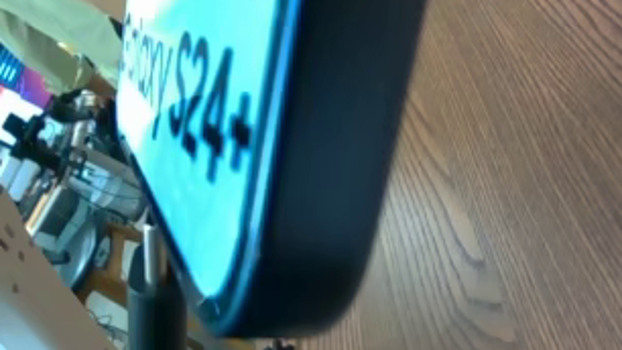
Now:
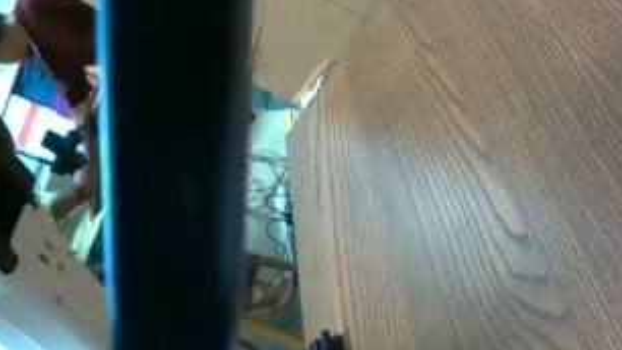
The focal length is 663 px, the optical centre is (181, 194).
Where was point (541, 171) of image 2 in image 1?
[503, 200]
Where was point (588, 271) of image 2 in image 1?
[541, 302]
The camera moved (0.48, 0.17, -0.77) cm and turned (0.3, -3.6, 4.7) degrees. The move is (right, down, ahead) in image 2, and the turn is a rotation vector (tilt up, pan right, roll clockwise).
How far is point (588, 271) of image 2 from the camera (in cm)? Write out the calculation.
Same point in image 1: (541, 302)
Lens distortion: small
Without the rotation = (541, 302) rotated by (-0.3, 3.6, -4.7) degrees = (605, 277)
Shift in x = 605 - 588 = 17 px
Pixels from centre = 605 - 181 = 424 px
Depth = (focal length * move right - pixels from centre * move ahead) / shift = (663 * 0.48 - 424 * (-0.77)) / 17 = (318.24 - (-326.48)) / 17 = 644.72 / 17 = 37.9 cm
